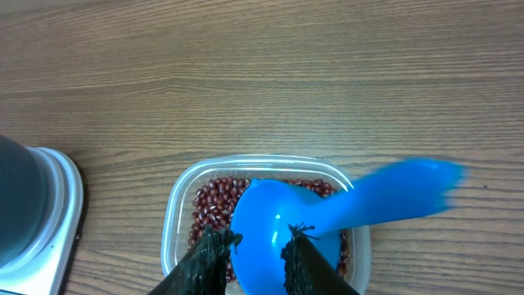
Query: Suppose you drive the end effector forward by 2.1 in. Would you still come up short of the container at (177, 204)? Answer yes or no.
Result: Yes.
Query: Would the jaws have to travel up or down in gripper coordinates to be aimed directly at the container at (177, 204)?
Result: It's down in the gripper's frame.
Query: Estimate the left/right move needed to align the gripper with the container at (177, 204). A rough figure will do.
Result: 0.07 m to the left, roughly.
